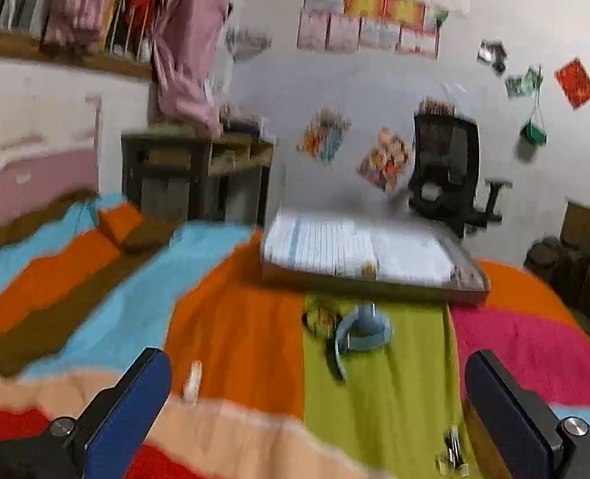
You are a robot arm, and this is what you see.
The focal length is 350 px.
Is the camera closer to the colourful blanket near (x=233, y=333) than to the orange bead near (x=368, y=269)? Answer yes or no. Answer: yes
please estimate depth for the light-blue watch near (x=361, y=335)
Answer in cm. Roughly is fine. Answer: Somewhere near 43cm.
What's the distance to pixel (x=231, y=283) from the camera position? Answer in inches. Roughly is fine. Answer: 20in or so.
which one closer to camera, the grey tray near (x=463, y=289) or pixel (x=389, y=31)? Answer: That's the grey tray near (x=463, y=289).
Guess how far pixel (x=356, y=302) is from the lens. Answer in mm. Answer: Maybe 477mm.
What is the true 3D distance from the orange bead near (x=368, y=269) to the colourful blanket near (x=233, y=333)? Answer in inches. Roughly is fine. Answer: The distance is about 9in.
